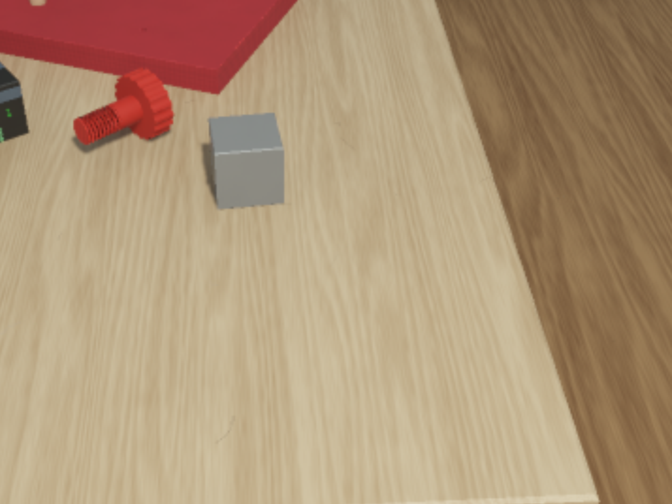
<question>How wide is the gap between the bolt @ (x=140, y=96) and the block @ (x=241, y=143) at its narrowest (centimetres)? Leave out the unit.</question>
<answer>3.7</answer>
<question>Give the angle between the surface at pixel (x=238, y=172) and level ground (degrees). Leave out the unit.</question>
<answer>90</answer>
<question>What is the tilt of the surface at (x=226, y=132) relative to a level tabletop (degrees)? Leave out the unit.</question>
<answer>0</answer>
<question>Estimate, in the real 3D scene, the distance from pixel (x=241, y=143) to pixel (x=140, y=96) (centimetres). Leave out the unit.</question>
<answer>8.2</answer>
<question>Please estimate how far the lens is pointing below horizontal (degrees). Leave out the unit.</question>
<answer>39</answer>
